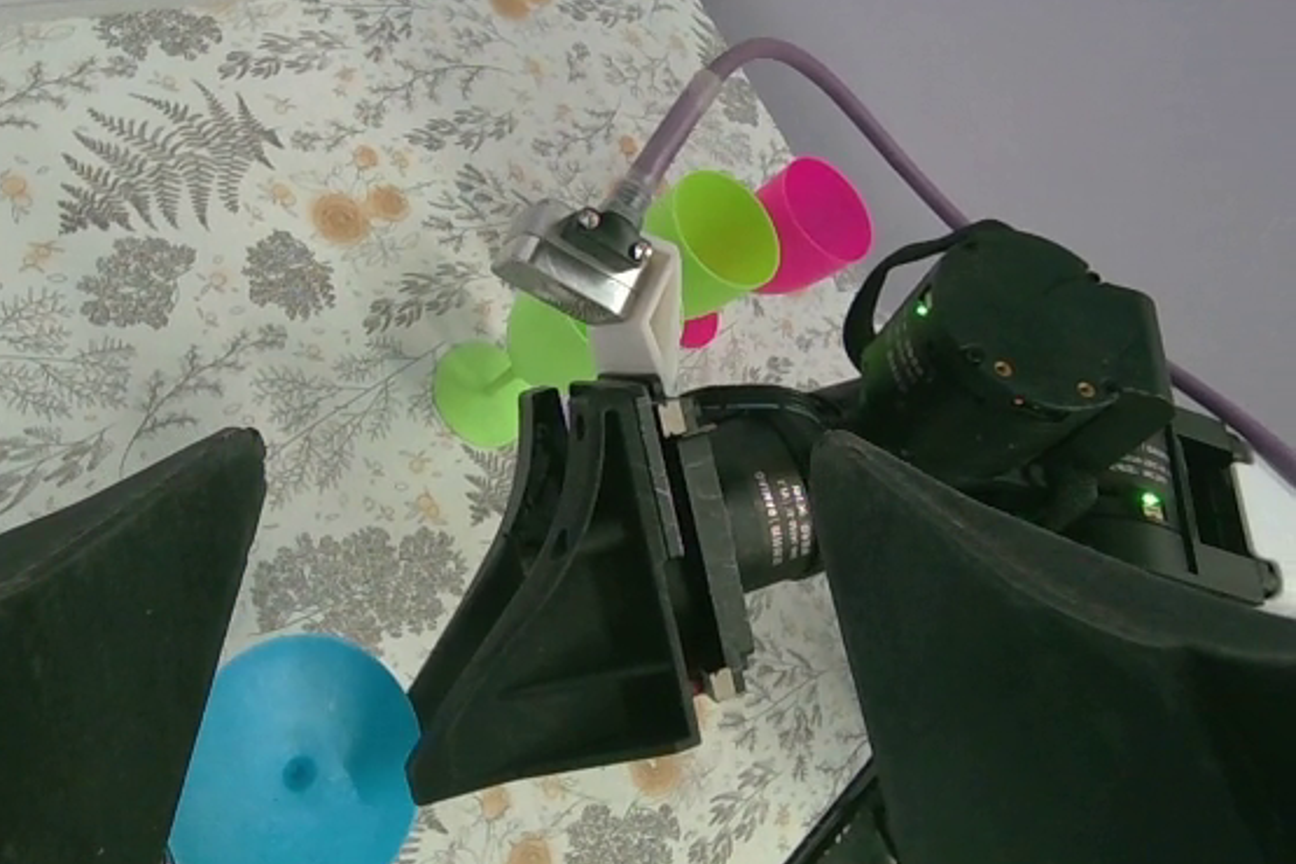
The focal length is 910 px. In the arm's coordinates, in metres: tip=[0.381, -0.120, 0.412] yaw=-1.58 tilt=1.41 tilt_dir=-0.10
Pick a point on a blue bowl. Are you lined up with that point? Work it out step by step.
Blue bowl: at (297, 788)
Where the gripper would land if it went straight down: (138, 706)
Error right in the picture ≈ 0.015 m
Error up in the picture ≈ -0.044 m
Picture right, in the arm's axes = (cos(yaw), sin(yaw)) = (cos(-1.58), sin(-1.58)) = (-0.009, -1.000)
Picture up, in the arm's axes = (-sin(yaw), cos(yaw)) = (1.000, -0.009)
Move = error right × picture right + error up × picture up = 0.015 × (-0.009, -1.000) + (-0.044) × (1.000, -0.009) = (-0.044, -0.015) m
Goal = tip + move = (0.381, -0.120) + (-0.044, -0.015) = (0.337, -0.135) m
Length of the move = √((-0.044)² + (-0.015)²) = 0.046 m
Lined up (within 0.02 m)? 0.046 ≥ 0.02, so no
